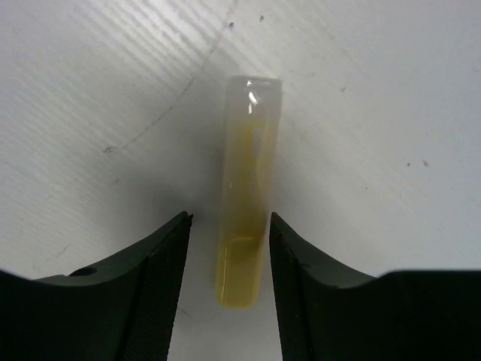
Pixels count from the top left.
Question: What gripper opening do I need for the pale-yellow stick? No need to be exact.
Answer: 1 inch

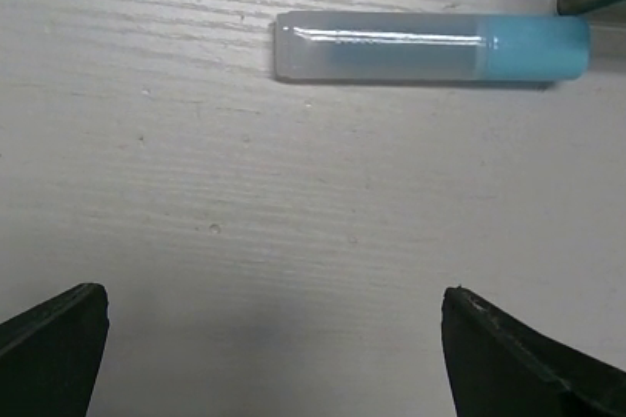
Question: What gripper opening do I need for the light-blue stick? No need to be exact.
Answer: 1 inch

